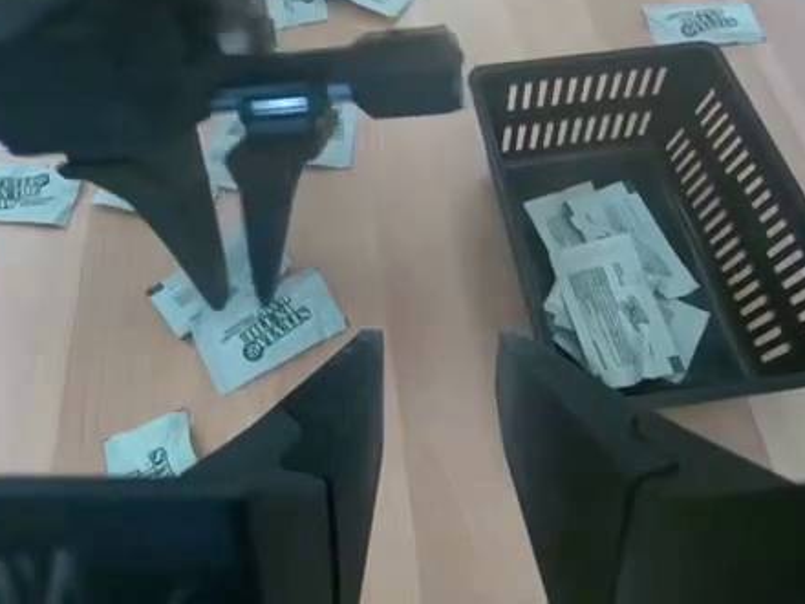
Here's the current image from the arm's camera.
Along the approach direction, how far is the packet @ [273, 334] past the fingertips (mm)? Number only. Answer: 139
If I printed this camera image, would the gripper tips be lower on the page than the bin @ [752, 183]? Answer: yes
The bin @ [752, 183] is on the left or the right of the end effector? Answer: right
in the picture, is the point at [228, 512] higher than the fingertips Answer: no
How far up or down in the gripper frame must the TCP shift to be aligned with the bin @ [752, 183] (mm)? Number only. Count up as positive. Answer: 7
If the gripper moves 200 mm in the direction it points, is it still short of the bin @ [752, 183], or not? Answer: no
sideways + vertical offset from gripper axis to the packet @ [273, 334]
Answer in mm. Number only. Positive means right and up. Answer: [-60, -59]
